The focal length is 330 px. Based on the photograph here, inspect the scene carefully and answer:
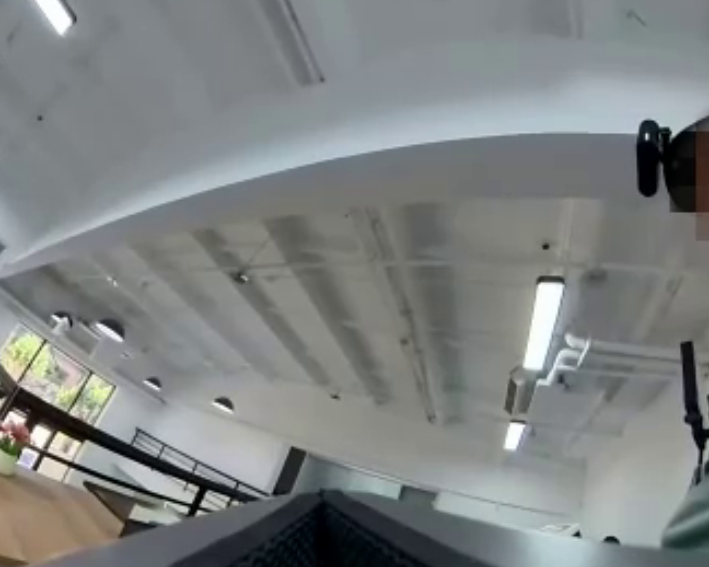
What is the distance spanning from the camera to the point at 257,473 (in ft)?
20.937

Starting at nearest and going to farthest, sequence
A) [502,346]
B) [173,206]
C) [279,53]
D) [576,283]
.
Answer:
[173,206] → [279,53] → [576,283] → [502,346]

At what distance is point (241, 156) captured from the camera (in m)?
1.615

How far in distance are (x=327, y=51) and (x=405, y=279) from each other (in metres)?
2.116

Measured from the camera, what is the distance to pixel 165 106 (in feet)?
9.194

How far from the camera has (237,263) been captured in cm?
464.2

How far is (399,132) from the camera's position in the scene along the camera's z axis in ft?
3.653

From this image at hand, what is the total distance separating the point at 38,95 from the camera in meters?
2.893

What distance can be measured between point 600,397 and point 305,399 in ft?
18.880

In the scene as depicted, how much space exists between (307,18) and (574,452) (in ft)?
21.048

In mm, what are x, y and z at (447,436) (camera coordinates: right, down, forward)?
(1827, 2871, 5840)

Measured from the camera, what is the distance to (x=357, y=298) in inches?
164.36

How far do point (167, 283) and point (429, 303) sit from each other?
172.87 inches

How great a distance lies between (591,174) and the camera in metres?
0.864

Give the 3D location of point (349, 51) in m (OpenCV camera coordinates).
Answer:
(-0.003, -1.496, 1.940)

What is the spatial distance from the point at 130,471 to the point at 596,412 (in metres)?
10.279

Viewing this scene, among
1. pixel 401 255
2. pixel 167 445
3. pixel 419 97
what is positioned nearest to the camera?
pixel 419 97

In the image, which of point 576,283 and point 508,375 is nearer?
point 576,283

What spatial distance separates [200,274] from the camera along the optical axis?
5126 mm

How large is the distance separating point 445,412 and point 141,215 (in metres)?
5.515

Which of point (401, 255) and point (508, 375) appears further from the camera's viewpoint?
point (508, 375)

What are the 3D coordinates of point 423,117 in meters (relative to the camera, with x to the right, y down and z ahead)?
(0.255, -0.601, 1.151)

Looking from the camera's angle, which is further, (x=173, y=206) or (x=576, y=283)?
(x=576, y=283)
